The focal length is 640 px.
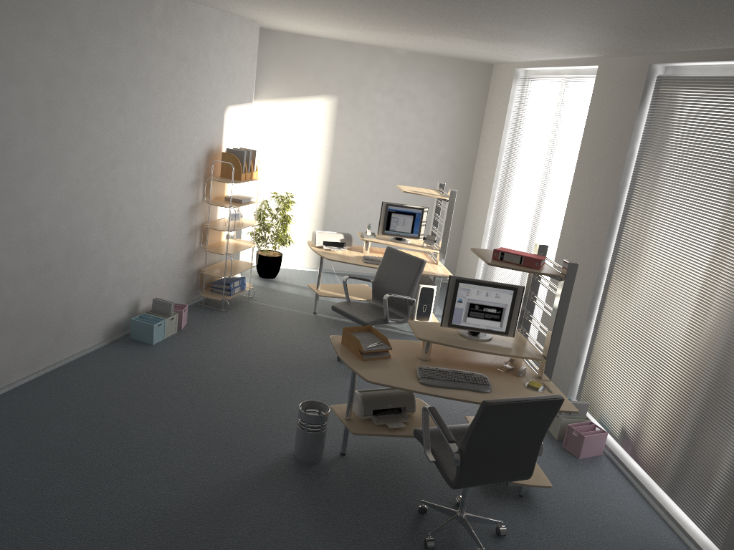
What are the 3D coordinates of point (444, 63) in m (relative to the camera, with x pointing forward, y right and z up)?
(8.15, 1.00, 2.72)

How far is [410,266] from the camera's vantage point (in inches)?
230

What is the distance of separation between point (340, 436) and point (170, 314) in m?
2.22

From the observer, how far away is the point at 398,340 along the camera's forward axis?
4.64 m

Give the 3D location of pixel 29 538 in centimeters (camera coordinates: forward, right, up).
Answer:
(328, -174, -136)

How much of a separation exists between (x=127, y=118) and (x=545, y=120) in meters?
4.33

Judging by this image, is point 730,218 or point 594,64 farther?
point 594,64

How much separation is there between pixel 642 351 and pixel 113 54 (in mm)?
4647

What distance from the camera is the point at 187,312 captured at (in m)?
6.28

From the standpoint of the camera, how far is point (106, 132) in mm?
5067

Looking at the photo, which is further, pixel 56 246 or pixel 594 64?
pixel 594 64

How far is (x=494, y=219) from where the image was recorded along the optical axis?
7922mm

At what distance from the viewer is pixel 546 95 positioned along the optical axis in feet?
23.1

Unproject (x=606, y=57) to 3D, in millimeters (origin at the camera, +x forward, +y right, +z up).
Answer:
(5487, 2064, 1878)

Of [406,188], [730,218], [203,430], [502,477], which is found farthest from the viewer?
[406,188]

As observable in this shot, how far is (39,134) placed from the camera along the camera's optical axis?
175 inches

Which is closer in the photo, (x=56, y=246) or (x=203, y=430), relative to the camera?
(x=203, y=430)

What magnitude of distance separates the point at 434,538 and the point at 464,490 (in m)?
0.33

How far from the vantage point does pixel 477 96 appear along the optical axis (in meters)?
8.34

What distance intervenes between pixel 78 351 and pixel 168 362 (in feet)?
2.40

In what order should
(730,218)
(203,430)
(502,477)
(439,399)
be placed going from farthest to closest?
(439,399) > (203,430) > (730,218) > (502,477)

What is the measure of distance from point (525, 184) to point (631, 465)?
3.39m

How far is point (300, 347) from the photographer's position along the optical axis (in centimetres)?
611
